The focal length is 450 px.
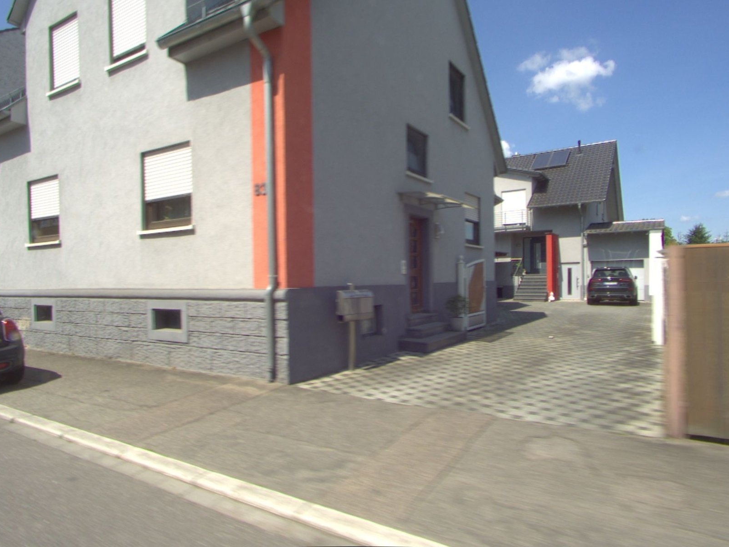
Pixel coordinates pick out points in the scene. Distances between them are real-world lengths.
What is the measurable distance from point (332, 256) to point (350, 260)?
0.46 m

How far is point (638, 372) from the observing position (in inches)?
260

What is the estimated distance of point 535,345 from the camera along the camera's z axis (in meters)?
9.10

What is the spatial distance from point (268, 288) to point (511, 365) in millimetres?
4024

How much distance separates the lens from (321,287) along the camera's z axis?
6627mm

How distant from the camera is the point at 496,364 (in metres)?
7.28

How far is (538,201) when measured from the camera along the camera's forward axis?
26.1 m

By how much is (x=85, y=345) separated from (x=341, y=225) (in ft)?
18.3

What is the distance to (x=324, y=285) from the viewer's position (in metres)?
6.73

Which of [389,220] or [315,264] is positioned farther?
[389,220]

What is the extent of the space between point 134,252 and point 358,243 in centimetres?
393

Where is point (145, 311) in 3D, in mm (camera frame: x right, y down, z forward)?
(-3731, 618, 7496)

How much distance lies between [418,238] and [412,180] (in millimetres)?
1228

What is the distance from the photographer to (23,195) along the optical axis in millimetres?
9735

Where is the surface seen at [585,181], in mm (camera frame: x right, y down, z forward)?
(12849, -5157, 26445)

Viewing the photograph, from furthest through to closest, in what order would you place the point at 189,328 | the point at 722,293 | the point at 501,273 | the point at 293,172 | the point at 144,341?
the point at 501,273
the point at 144,341
the point at 189,328
the point at 293,172
the point at 722,293

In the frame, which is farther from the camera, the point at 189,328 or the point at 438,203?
the point at 438,203

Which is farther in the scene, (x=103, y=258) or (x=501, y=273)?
(x=501, y=273)

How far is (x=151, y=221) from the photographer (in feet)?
25.2

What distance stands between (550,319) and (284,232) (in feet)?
34.9

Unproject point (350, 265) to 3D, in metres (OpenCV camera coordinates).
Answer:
(-0.24, -0.12, 7.28)

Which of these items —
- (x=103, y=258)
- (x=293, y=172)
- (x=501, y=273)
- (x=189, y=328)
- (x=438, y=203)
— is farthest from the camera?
(x=501, y=273)

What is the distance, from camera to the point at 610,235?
967 inches
